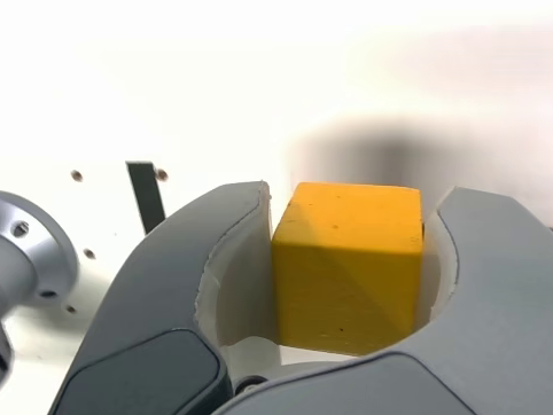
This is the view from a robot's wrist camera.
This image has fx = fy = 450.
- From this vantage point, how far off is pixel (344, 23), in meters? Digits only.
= 0.234
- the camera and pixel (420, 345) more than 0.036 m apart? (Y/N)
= Y.
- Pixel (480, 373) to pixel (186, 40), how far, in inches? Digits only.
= 9.4
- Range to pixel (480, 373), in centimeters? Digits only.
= 6.0
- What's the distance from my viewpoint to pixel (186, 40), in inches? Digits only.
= 10.0
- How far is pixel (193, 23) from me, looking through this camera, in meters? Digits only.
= 0.248
